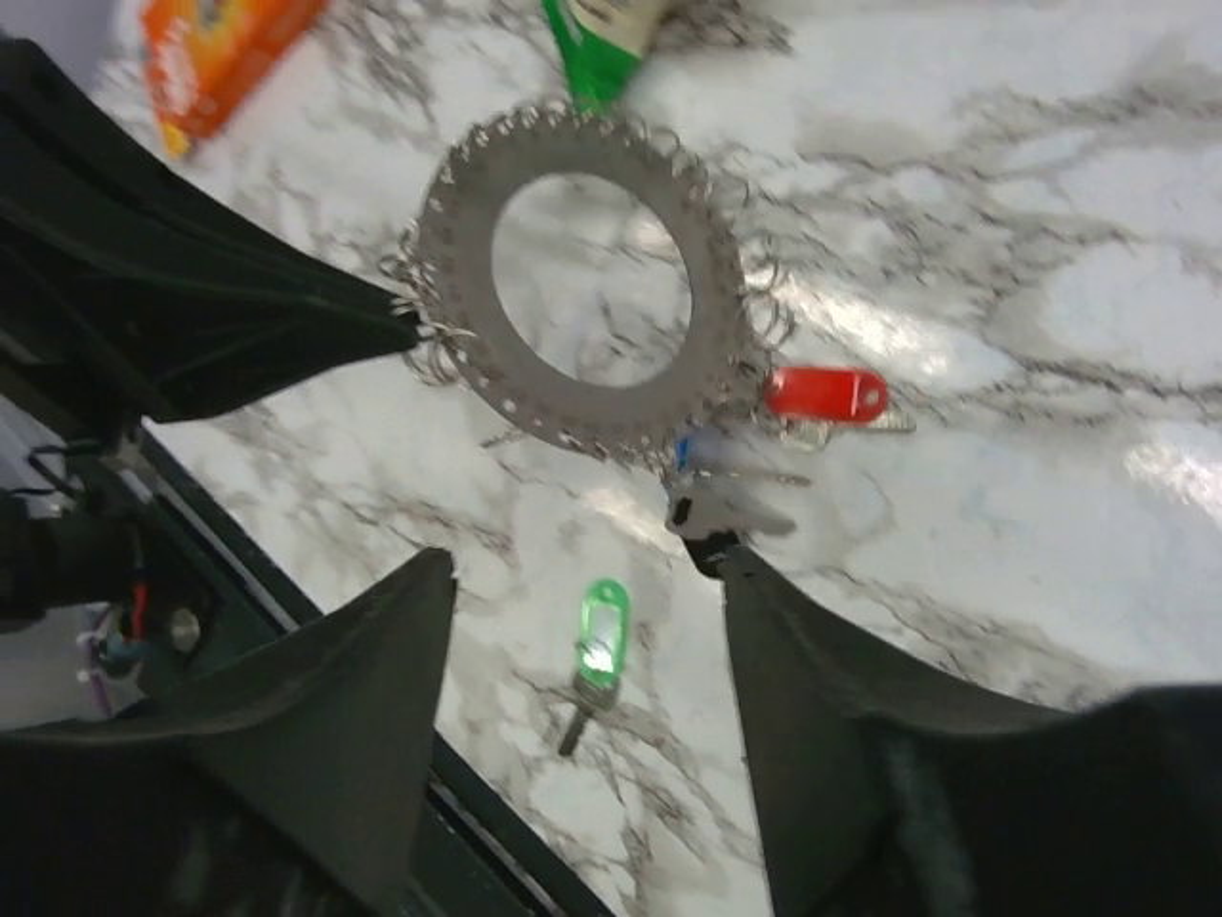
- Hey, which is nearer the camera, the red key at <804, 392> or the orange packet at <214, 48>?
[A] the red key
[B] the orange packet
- A
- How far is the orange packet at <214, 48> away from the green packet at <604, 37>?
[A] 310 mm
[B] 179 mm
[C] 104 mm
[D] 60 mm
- A
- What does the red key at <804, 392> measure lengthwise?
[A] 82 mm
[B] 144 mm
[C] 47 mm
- C
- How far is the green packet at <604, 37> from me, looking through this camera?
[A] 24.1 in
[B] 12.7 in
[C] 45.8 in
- B
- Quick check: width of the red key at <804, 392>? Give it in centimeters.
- 1.9 cm
